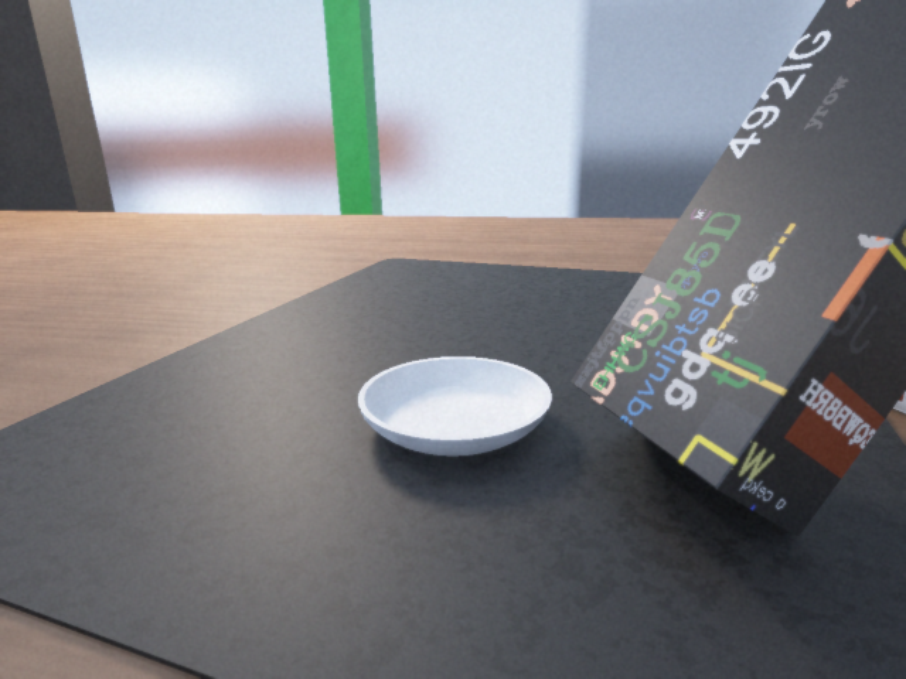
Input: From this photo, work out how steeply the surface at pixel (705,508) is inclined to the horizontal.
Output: about 0 degrees
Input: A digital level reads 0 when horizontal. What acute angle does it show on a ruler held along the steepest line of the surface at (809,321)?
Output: about 54 degrees
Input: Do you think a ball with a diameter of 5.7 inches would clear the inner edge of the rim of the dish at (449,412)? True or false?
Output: false
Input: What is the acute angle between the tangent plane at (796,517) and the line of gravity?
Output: about 0 degrees
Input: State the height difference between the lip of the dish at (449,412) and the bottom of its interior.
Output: about 0.4 inches
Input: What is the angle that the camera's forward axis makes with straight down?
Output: about 70 degrees
